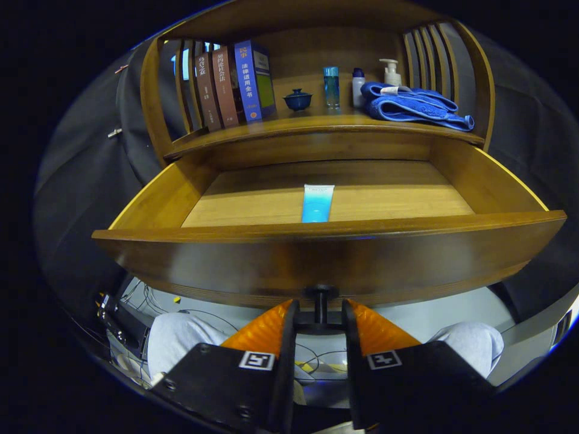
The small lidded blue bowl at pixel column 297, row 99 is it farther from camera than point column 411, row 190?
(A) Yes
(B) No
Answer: A
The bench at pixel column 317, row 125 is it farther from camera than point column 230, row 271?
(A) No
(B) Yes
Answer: B
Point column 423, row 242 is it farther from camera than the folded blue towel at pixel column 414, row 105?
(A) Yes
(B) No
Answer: B
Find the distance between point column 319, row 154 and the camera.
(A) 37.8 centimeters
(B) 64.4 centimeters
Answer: A
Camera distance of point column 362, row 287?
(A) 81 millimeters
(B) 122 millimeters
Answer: B
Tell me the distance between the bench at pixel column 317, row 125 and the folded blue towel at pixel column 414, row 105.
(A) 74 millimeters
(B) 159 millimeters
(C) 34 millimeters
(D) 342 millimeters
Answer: B
